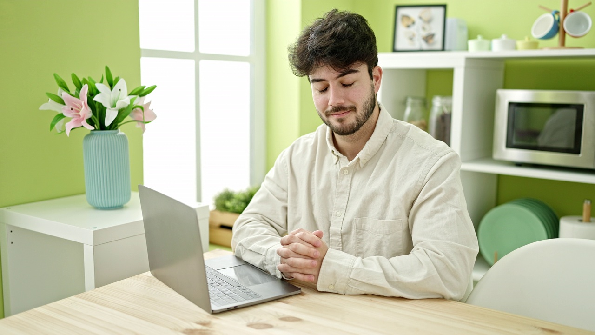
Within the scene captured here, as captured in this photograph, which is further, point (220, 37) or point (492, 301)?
point (220, 37)

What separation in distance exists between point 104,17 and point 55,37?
21 centimetres

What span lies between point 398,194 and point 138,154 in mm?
1126

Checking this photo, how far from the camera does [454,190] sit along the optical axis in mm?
1283

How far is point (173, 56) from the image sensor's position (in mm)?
2389

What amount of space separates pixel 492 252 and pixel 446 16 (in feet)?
3.93

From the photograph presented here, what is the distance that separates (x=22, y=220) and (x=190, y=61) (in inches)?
45.1

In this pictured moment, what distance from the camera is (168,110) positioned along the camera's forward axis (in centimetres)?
242

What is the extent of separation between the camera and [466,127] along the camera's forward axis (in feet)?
7.82

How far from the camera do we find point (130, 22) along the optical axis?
6.60 ft

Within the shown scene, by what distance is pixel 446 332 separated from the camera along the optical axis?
961mm

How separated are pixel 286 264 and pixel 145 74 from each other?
1.36 meters

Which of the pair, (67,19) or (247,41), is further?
(247,41)

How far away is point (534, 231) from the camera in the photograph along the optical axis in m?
2.30

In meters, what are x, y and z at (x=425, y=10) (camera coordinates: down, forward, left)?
(-0.75, 2.59, -0.61)

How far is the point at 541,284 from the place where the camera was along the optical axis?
1.20m

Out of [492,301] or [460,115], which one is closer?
[492,301]

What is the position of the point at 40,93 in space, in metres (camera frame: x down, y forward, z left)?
(-0.24, 1.75, 0.83)

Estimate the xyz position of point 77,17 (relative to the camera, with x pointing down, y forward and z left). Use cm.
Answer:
(-50, 183, 74)

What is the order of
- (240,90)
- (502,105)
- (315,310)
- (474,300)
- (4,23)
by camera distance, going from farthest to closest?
(240,90)
(502,105)
(4,23)
(474,300)
(315,310)

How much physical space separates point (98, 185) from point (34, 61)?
0.45m

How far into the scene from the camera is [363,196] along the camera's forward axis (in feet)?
4.63

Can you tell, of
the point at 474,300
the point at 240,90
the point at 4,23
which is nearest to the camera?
the point at 474,300
